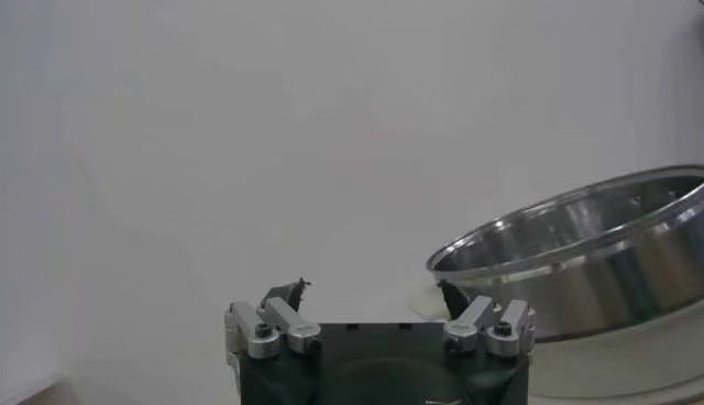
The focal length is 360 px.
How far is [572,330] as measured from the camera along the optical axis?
28.1 cm

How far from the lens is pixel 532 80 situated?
0.764 metres

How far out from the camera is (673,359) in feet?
0.865

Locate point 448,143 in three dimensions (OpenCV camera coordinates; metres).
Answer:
(0.191, -0.122, 0.731)

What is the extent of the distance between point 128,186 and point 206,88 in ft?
0.740

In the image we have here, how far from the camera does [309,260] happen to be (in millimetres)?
687

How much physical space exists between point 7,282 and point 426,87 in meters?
0.840

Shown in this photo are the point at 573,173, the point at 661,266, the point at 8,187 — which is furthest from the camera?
the point at 573,173

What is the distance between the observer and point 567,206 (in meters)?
0.506

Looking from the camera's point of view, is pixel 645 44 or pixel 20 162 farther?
pixel 645 44

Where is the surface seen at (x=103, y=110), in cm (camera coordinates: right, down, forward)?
(-44.4, -16.6, 63.6)

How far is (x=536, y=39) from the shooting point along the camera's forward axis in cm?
77.0

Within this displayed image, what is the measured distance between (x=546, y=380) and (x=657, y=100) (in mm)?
815

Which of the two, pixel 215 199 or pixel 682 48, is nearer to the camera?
pixel 215 199

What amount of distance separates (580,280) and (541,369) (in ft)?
0.282

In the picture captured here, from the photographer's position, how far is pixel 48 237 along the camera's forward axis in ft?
2.059

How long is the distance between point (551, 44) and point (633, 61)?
0.659ft

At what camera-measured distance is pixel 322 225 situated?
69.1cm

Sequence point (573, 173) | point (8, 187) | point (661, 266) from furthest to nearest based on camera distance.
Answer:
point (573, 173) → point (8, 187) → point (661, 266)

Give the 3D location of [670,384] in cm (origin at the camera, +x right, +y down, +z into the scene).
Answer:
(23.5, 13.4, 26.7)

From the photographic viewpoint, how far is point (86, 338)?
638 millimetres

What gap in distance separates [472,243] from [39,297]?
738 mm
